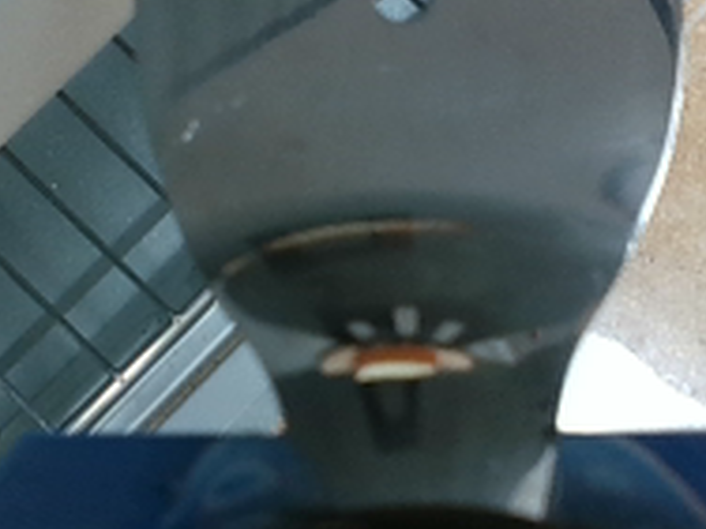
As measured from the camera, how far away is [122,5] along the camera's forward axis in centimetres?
16.0

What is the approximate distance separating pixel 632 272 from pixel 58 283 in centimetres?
19.1

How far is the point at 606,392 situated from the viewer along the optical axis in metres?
0.383

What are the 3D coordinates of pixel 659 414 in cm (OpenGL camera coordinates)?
(10.0, -4.9, -38.2)

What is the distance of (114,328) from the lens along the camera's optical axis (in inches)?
12.10

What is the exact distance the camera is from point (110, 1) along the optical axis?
0.158 metres

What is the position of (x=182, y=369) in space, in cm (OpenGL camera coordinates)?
(-4.5, -2.8, -30.2)

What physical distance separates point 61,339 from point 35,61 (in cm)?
16.2

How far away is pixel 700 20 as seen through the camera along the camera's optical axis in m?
0.406

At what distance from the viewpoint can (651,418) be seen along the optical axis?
38.2 centimetres

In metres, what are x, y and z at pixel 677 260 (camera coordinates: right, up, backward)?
(0.109, 0.001, -0.391)

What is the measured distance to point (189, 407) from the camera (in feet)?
1.011

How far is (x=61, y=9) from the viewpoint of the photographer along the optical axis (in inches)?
6.08

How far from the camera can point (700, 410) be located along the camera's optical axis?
382mm
